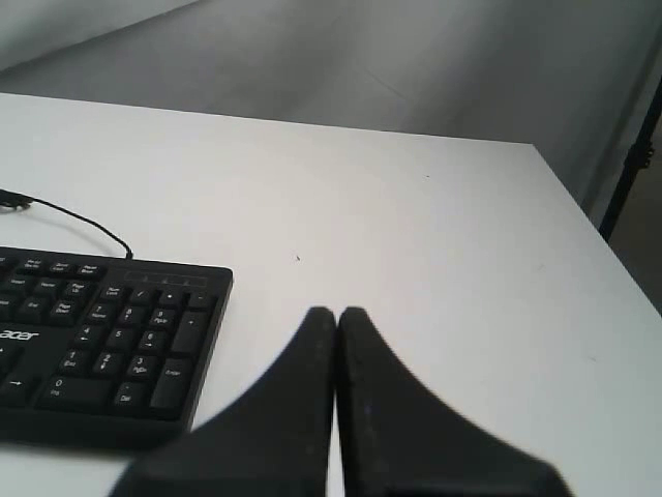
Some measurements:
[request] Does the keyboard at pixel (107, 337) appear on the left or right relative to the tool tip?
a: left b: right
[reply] a
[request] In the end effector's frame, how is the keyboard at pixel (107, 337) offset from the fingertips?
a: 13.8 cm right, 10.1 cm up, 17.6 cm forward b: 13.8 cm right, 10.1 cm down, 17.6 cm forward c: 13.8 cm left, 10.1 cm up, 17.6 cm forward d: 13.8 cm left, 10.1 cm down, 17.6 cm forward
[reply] d
